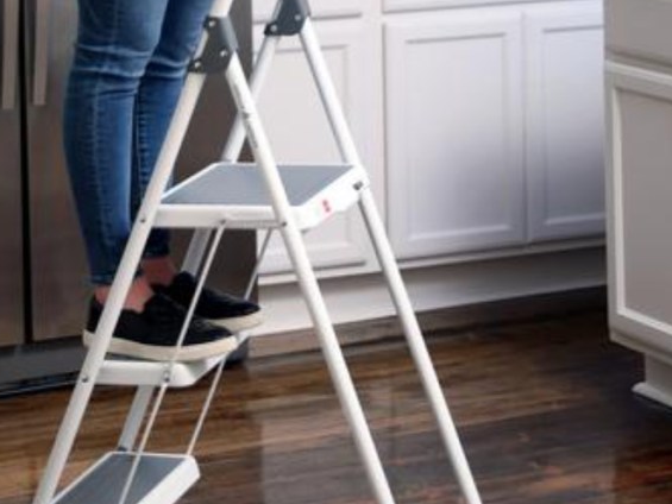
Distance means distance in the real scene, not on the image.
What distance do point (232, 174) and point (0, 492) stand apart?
1.29 metres

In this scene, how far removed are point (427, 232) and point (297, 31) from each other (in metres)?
2.75

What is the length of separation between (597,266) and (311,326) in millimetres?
825

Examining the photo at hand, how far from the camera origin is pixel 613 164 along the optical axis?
582cm

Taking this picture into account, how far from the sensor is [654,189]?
5661 mm

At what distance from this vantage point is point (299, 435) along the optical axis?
5.70m

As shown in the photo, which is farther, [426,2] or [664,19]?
[426,2]

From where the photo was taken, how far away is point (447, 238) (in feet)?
22.7

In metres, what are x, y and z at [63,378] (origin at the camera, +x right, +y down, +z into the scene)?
(-0.53, 0.25, 6.25)

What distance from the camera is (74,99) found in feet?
13.2

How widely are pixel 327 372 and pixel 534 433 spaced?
86cm

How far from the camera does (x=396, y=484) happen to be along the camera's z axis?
5.28 m

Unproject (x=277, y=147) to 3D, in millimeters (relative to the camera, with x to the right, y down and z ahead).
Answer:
(-120, -215, 6604)

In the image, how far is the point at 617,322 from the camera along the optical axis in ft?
19.5

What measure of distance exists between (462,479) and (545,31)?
2.77 m

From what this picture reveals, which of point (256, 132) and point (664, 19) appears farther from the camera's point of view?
point (664, 19)

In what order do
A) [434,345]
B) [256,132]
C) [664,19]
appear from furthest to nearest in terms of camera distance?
[434,345], [664,19], [256,132]

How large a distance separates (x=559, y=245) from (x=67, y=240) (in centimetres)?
140

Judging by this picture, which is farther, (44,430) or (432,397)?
(44,430)

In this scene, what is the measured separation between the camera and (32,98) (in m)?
5.98

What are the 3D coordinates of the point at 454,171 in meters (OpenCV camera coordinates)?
(0.26, -0.17, 6.90)

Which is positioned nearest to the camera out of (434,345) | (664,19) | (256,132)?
(256,132)

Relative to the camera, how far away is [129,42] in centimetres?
395
